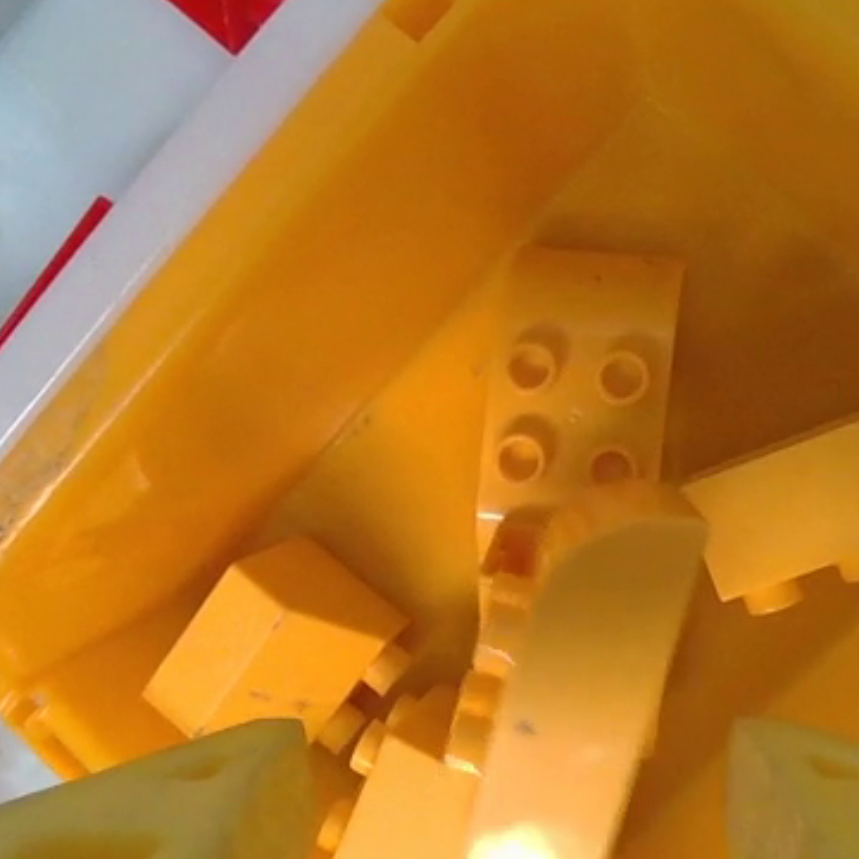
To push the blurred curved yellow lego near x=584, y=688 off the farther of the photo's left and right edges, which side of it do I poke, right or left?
right
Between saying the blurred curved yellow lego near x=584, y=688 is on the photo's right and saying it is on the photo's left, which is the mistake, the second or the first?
the second
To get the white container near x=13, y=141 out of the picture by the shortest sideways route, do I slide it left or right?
left
